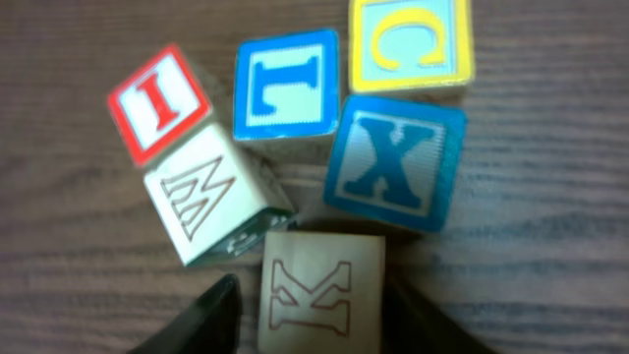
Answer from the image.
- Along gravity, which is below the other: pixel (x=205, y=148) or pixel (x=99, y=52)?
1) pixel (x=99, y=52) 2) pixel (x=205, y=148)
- 1) pixel (x=99, y=52)
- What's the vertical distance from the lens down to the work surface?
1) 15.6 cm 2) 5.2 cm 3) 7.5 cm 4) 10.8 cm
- 4) 10.8 cm
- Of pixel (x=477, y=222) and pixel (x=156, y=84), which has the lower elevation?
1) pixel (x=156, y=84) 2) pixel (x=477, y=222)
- 2) pixel (x=477, y=222)
